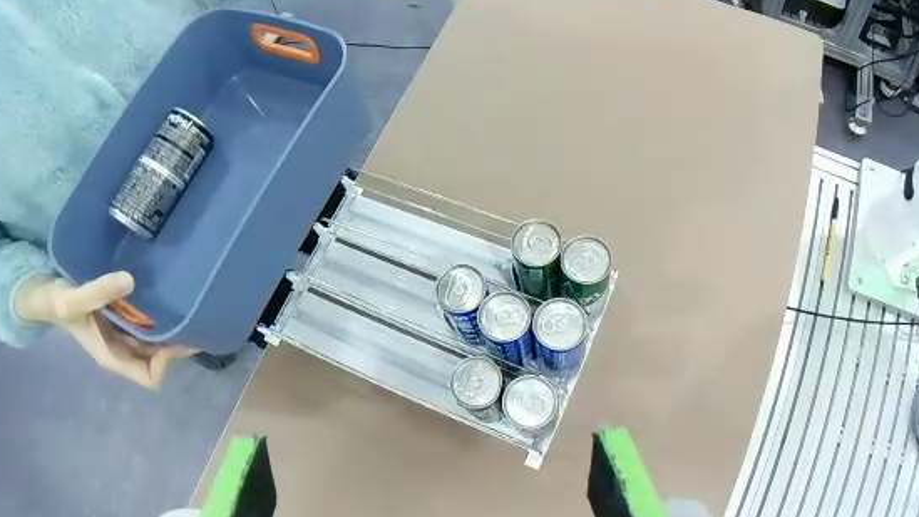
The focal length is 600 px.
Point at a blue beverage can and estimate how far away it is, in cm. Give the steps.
Position in the image: (506, 310)
Endpoints: (481, 330), (530, 328)
Apparent span = √((530 - 481)² + (330 - 328)²) = 49 px
Actual span ≈ 4.6 cm
Depth = focal length × actual span / apparent span = 600 × 4.6 / 49 = 56.3 cm
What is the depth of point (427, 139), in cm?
83.7
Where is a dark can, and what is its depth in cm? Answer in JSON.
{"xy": [164, 171], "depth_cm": 55.2}
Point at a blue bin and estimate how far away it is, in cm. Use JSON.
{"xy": [283, 109], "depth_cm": 62.1}
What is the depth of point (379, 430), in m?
0.69
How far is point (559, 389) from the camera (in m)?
0.66
